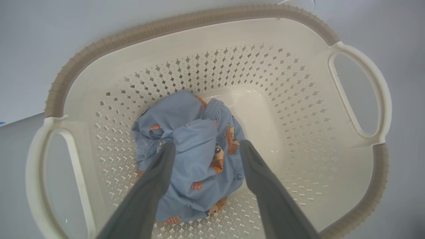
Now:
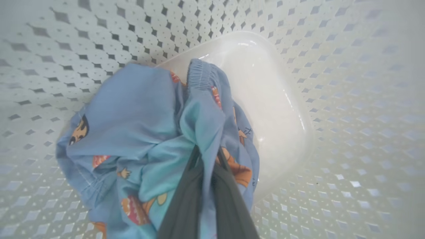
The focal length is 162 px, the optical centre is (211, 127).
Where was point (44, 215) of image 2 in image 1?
[117, 152]
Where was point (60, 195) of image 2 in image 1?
[124, 147]
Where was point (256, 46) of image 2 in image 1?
[253, 94]
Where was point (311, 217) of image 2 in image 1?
hidden
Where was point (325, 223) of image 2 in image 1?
hidden
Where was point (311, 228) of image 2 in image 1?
hidden
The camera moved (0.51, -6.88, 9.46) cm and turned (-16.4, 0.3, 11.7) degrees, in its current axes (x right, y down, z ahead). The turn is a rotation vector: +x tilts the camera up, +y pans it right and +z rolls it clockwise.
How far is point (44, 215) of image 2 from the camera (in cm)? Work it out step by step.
Match in image 1: (117, 152)
Lens distortion: too large to triangulate
Depth by eye: about 11.1 cm
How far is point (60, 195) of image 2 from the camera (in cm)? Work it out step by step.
Match in image 1: (124, 147)
Lens distortion: too large to triangulate
Depth by eye: about 12.7 cm
